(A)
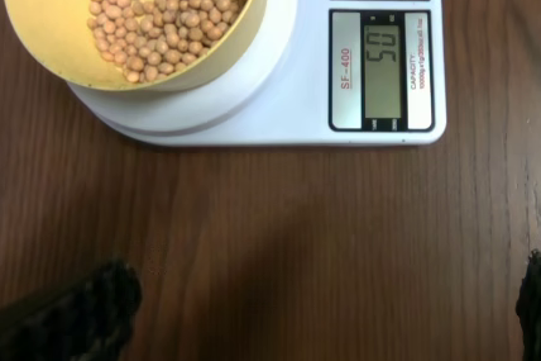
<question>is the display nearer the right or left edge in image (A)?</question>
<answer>right</answer>
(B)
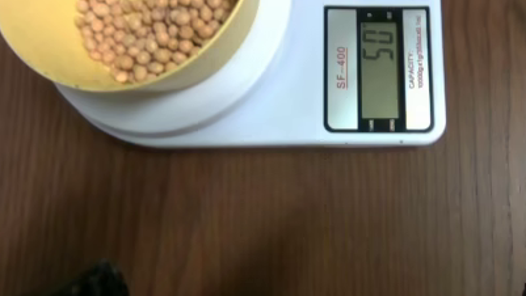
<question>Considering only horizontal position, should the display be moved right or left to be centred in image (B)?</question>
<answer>left</answer>
